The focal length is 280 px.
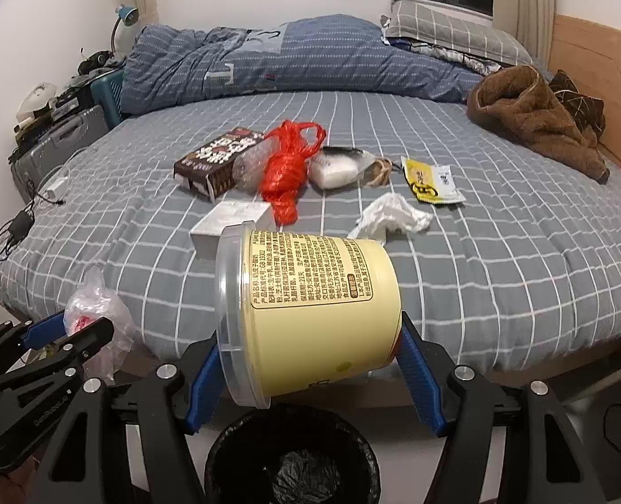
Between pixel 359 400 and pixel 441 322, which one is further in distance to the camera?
pixel 359 400

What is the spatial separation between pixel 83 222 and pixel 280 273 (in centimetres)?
48.5

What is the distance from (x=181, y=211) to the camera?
369 millimetres

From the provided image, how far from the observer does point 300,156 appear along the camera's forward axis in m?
0.361

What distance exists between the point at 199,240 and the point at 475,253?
313 mm

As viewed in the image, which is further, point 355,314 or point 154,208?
point 154,208

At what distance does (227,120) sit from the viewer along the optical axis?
2.287ft

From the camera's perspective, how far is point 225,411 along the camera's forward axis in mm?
621

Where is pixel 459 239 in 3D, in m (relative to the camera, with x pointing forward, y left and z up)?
(0.298, -0.178, 0.015)

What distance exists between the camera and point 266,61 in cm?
81.0

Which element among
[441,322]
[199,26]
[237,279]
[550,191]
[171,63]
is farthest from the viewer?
[199,26]

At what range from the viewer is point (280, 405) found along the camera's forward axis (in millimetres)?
410

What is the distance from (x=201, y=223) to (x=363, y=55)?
871 mm

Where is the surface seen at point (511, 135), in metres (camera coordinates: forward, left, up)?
(0.550, -0.539, 0.315)

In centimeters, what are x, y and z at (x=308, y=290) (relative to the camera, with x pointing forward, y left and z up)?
(9.4, 0.1, -1.3)

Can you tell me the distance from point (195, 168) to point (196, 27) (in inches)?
48.66

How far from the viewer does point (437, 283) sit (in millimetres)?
256

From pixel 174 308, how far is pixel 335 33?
3.343 ft

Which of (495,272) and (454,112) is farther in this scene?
(454,112)

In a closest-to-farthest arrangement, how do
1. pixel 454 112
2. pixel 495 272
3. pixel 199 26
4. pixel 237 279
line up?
pixel 237 279, pixel 495 272, pixel 454 112, pixel 199 26

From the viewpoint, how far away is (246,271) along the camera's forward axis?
90mm

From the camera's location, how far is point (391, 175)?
1.332 feet

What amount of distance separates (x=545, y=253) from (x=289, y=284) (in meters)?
0.364
